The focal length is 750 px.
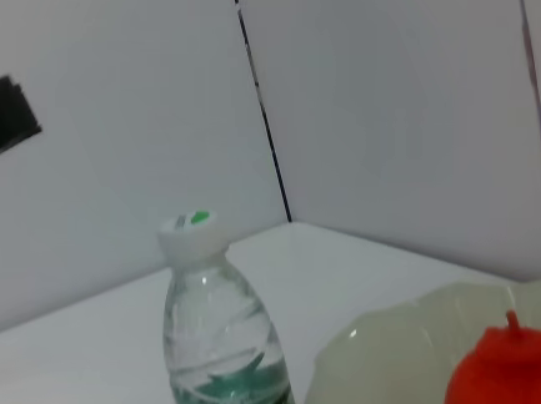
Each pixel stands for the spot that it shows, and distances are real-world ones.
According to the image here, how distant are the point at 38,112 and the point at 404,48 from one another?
38.9 cm

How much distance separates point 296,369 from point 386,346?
4.34 inches

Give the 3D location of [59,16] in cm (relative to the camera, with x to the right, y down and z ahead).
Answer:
(-22.4, -19.7, 79.1)

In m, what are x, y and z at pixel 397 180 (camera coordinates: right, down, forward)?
(0.125, -0.022, 0.748)

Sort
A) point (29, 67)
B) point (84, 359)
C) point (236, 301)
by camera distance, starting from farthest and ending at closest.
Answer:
point (29, 67), point (84, 359), point (236, 301)

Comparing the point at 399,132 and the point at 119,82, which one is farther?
the point at 119,82

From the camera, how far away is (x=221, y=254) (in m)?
0.371

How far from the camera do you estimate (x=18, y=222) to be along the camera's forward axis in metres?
0.805

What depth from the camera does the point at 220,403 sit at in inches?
14.49

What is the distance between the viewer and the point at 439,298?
20.20 inches

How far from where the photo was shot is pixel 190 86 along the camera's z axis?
87.0 centimetres

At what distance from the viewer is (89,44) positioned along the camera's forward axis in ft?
2.657

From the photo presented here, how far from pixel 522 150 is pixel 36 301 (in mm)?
526

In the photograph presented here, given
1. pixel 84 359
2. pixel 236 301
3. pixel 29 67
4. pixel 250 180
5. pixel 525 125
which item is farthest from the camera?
pixel 250 180

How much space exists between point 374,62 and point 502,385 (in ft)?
1.276

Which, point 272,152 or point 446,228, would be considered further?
point 272,152

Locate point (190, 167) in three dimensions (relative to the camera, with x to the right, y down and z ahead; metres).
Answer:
(-0.094, -0.040, 0.886)

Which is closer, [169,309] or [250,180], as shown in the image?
[169,309]

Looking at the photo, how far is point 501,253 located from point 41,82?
0.490 m

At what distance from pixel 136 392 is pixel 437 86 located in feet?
1.172

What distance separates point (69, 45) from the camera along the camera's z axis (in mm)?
800

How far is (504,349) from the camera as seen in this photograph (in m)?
0.405

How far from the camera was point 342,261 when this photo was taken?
2.543 ft
